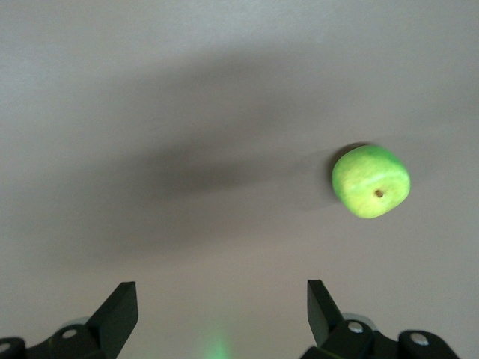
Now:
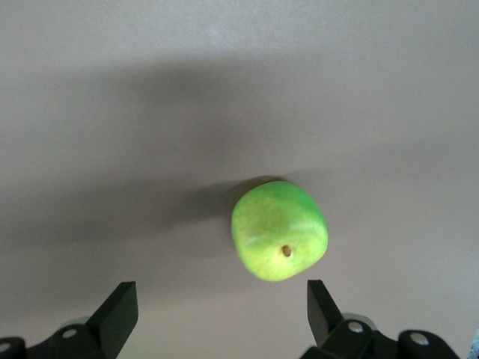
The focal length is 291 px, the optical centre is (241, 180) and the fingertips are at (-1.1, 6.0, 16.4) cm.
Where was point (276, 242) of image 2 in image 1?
[373, 186]
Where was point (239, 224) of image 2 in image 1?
[343, 176]
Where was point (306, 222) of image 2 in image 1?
[394, 171]
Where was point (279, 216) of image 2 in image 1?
[374, 167]
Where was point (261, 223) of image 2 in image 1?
[361, 173]
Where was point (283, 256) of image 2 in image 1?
[377, 198]
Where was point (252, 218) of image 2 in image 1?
[353, 170]
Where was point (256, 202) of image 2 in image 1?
[354, 159]
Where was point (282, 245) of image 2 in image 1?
[376, 189]
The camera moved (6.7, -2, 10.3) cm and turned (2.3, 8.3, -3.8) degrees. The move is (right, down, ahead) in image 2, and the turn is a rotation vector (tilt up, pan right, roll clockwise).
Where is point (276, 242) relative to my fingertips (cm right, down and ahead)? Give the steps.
In image 1: (373, 186)
Lens distortion: small
Without the rotation = (373, 186) rotated by (-2.3, -8.3, 3.8) degrees = (324, 204)
Parallax in x = 324 - 276 = 48 px
Pixels from centre = 324 - 241 = 83 px
Depth = (focal length * move right - pixels from centre * move ahead) / parallax = (291 * 6.7 - 83 * 10.3) / 48 = (1949.7 - 854.9) / 48 = 1094.8 / 48 = 22.8 cm
Right of the camera = (x - centre x) * depth / focal length = (276 - 241) * 22.8 / 291 = 2.7 cm
Down from the camera = (y - centre y) * depth / focal length = (242 - 180) * 22.8 / 291 = 4.9 cm
From the fingertips = (right, down, depth) - fingertips = (2.7, 4.9, 22.8) - (-1.1, 6.0, 16.4) = (3.8, -1.1, 6.4) cm
Between the fingers? no
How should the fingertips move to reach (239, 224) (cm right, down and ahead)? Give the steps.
In image 1: (343, 176)
Lens distortion: small
Without the rotation = (343, 176) rotated by (-2.3, -8.3, 3.8) degrees = (297, 193)
Parallax in x = 297 - 239 = 58 px
Pixels from centre = 297 - 241 = 56 px
Depth = (focal length * move right - pixels from centre * move ahead) / parallax = (291 * 6.7 - 56 * 10.3) / 58 = (1949.7 - 576.8) / 58 = 1372.9 / 58 = 23.7 cm
Right of the camera = (x - centre x) * depth / focal length = (239 - 241) * 23.7 / 291 = -0.2 cm
Down from the camera = (y - centre y) * depth / focal length = (224 - 180) * 23.7 / 291 = 3.6 cm
From the fingertips = (right, down, depth) - fingertips = (-0.2, 3.6, 23.7) - (-1.1, 6.0, 16.4) = (0.9, -2.4, 7.3) cm
Between the fingers? no
